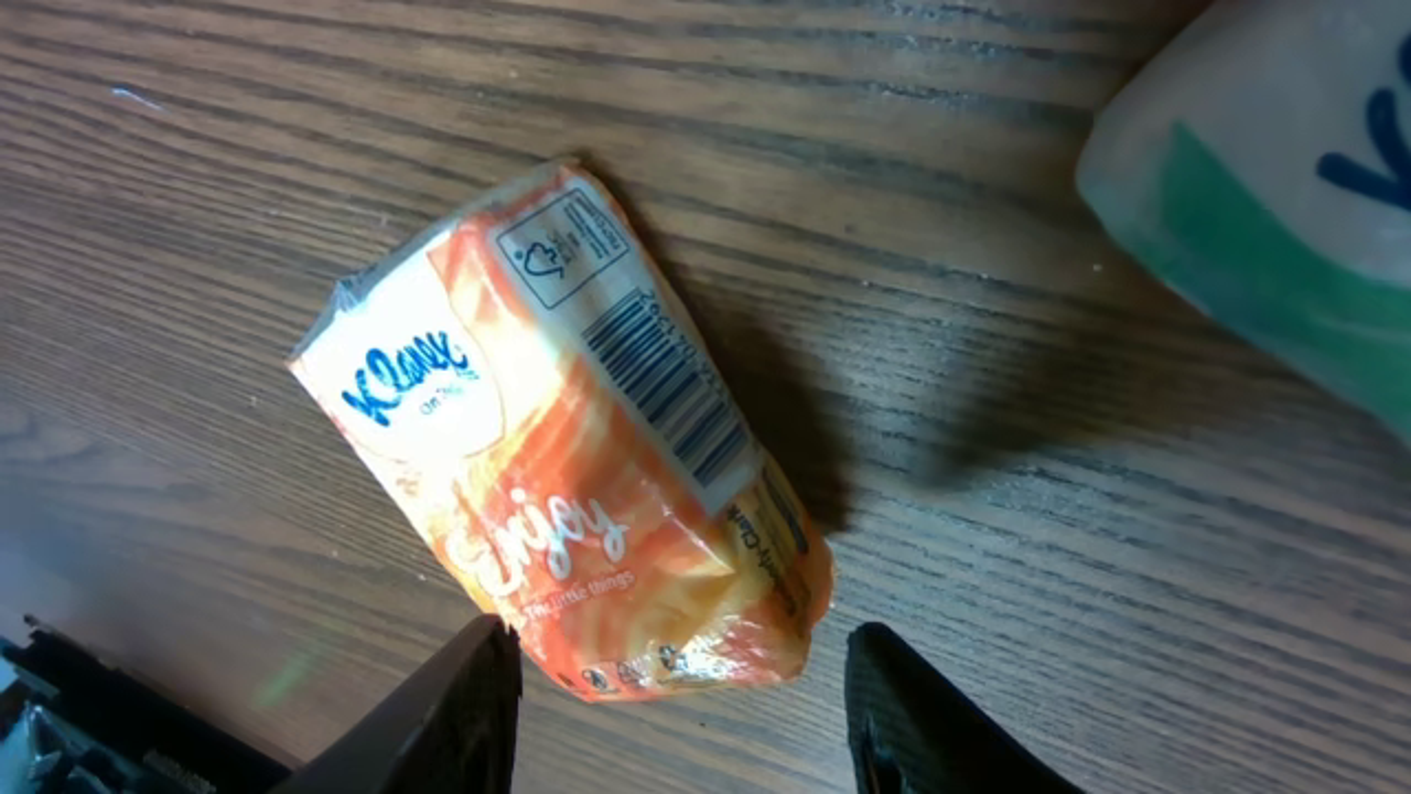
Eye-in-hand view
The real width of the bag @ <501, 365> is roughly 0.073 m.
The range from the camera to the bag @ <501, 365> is 0.091 m.
